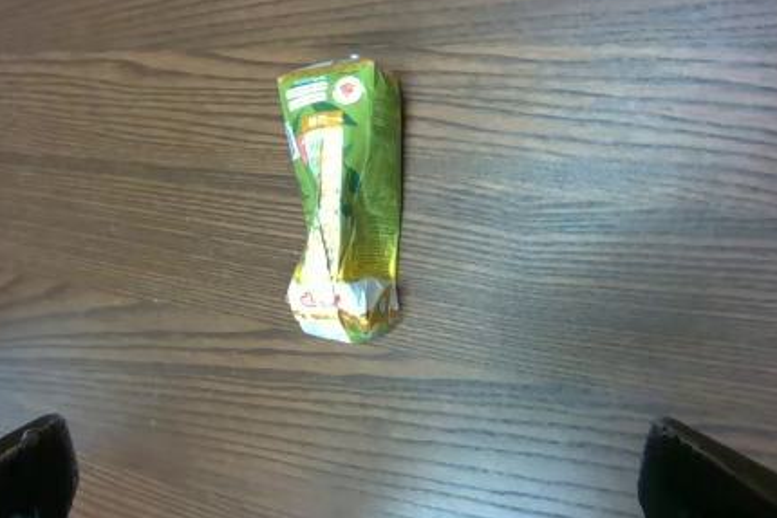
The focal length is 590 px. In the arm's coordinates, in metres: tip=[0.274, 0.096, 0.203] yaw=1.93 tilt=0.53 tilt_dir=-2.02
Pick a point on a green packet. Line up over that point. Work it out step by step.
Green packet: pixel (337, 94)
Going straight down, the gripper lands at: (518, 285)
Gap right in the picture ≈ -0.081 m
Gap up in the picture ≈ 0.092 m
Picture right, in the arm's axes = (cos(yaw), sin(yaw)) = (cos(1.93), sin(1.93)) = (-0.352, 0.936)
Picture up, in the arm's axes = (-sin(yaw), cos(yaw)) = (-0.936, -0.352)
Move = gap right × picture right + gap up × picture up = -0.081 × (-0.352, 0.936) + 0.092 × (-0.936, -0.352) = (-0.058, -0.108) m
Goal = tip + move = (0.274, 0.096) + (-0.058, -0.108) = (0.216, -0.012) m
Length of the move = √((-0.058)² + (-0.108)²) = 0.123 m
Lined up already (within 0.02 m)? 0.123 ≥ 0.02, so no
